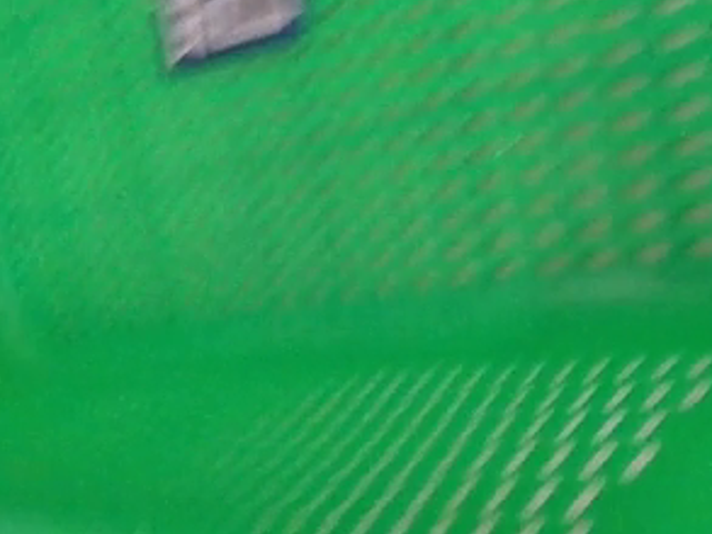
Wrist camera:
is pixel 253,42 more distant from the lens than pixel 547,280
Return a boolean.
true
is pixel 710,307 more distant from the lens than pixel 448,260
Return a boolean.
false
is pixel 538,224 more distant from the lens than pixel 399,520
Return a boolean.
true
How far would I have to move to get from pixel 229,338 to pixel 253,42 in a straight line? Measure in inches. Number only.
3.2
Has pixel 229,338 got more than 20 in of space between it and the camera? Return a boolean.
false
